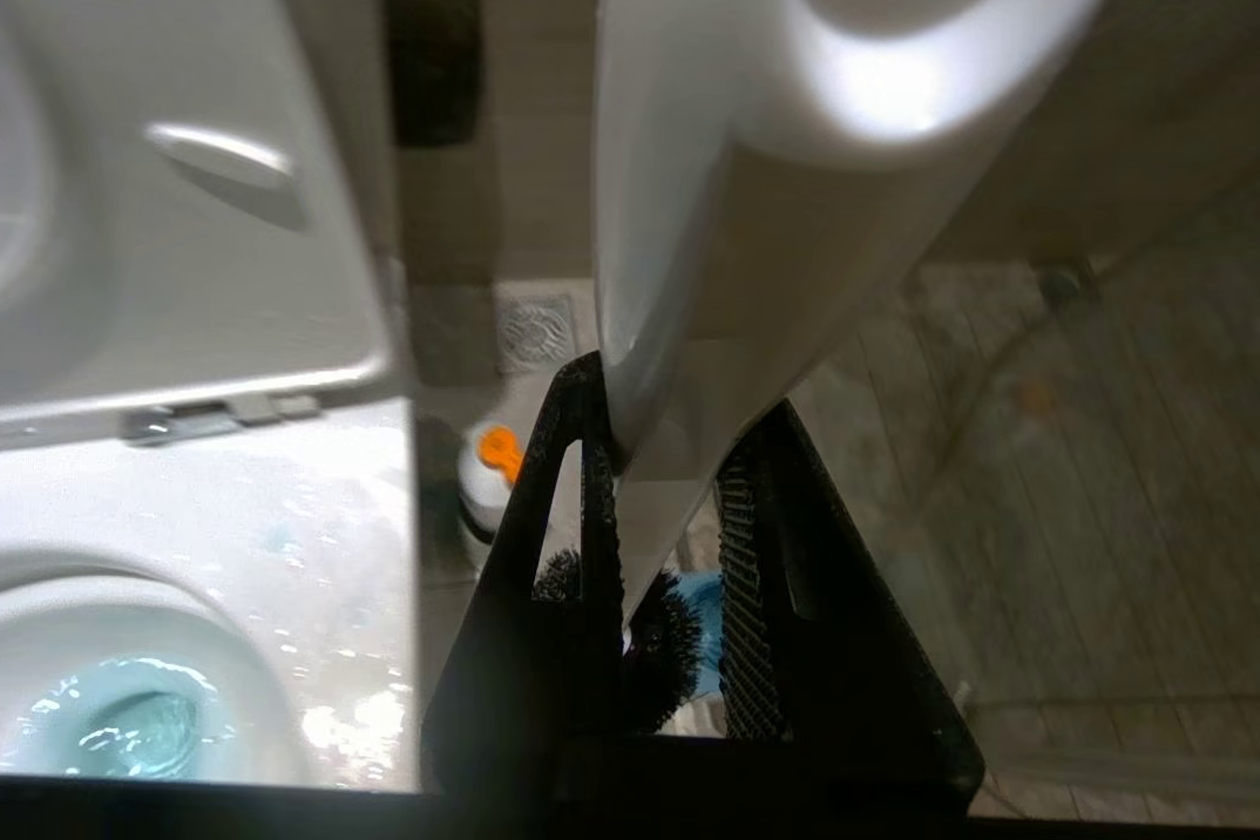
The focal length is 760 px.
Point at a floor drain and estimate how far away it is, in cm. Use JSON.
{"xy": [535, 322], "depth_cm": 93.6}
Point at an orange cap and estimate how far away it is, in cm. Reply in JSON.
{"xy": [499, 454], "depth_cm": 58.5}
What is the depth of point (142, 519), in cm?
38.3
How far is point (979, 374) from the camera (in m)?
0.997
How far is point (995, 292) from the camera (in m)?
1.049
